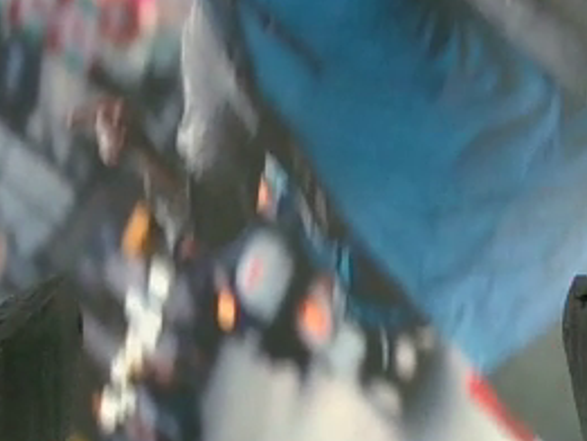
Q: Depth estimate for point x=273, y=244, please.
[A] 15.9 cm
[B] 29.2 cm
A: [B]
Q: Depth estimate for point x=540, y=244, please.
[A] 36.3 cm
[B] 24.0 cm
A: [B]
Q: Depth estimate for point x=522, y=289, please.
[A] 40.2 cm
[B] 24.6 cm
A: [B]
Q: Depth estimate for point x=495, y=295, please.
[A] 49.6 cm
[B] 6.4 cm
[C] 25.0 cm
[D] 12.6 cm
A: [C]
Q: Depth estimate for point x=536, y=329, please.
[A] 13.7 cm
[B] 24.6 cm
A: [B]
